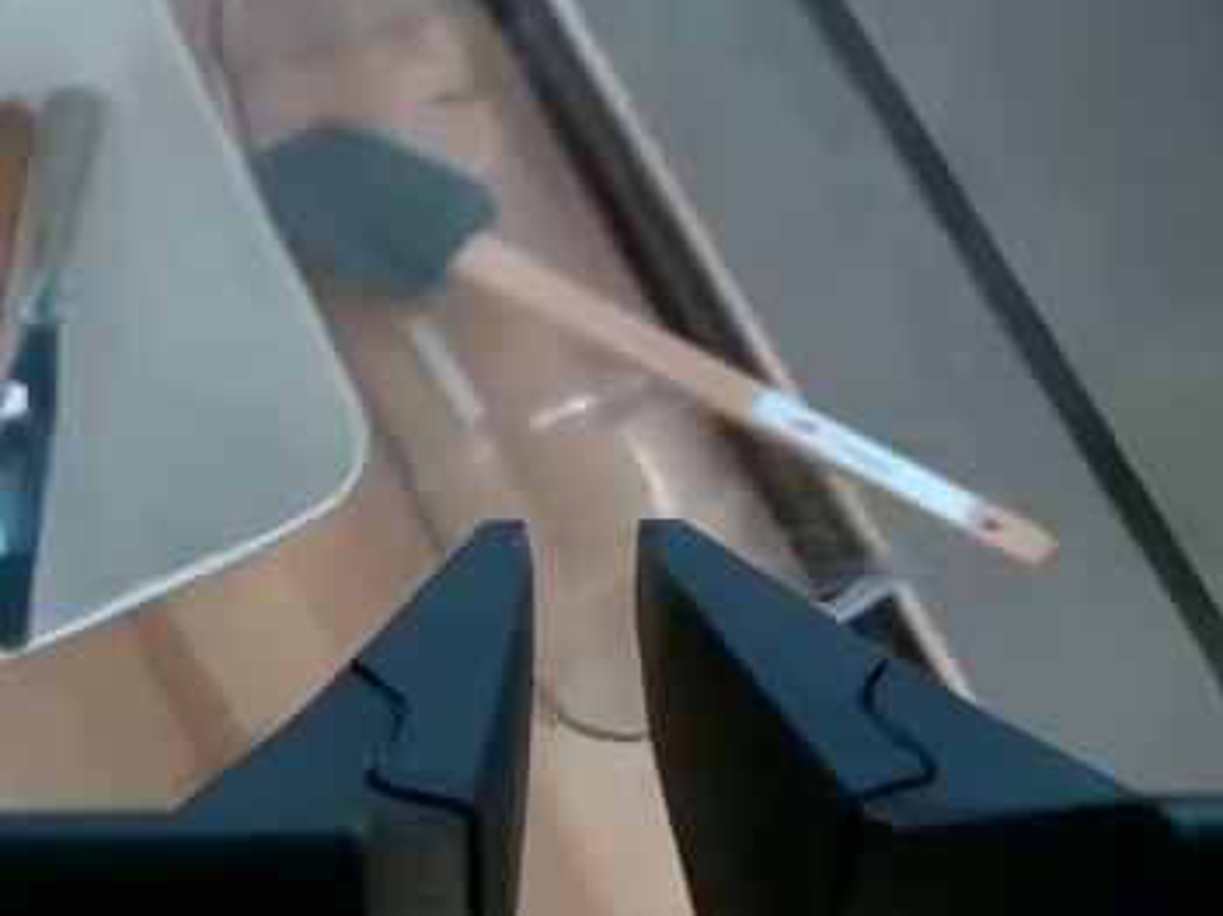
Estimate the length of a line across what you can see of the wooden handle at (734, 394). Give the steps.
Physical span ≈ 21.4 cm
Edges: (465, 252), (1047, 560)
Apparent span = √((1047 - 465)² + (560 - 252)²) = 658 px
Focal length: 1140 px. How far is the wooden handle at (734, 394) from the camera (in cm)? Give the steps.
Distance from the camera = focal length · physical span / apparent span = 1140 · 21.4 / 658 = 37.1 cm
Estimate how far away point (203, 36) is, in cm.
44.3
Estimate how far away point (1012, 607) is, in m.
1.50
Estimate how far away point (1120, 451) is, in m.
1.66
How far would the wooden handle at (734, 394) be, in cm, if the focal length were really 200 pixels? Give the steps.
Distance from the camera = focal length · physical span / apparent span = 200 · 21.4 / 658 = 6.5 cm
